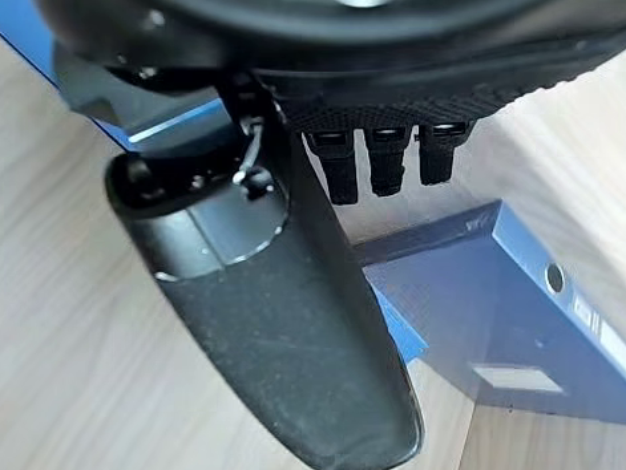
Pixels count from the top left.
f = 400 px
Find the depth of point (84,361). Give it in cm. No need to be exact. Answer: 29 centimeters.
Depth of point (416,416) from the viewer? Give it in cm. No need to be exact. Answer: 10 centimeters from the camera.
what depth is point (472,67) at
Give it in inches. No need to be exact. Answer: Roughly 2 inches.
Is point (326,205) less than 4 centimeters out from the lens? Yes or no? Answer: No
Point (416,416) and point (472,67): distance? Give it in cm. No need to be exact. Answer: They're about 9 centimeters apart.
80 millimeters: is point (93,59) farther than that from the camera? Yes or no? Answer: No
